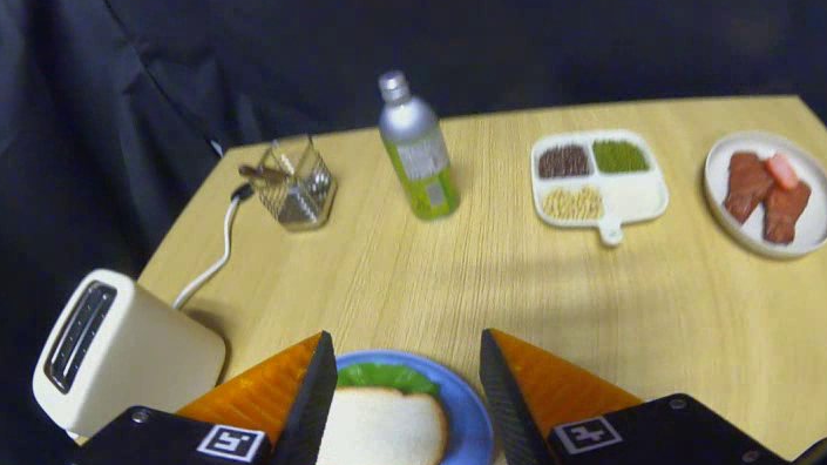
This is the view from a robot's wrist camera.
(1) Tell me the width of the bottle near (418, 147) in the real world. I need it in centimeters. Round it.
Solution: approximately 6 centimeters
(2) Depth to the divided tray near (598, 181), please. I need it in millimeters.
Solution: approximately 422 millimeters
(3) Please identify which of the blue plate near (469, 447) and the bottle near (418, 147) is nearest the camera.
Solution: the blue plate
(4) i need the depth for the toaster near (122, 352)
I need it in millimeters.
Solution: approximately 243 millimeters
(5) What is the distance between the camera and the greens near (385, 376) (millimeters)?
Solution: approximately 306 millimeters
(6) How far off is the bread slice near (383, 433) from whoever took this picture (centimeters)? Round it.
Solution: approximately 25 centimeters
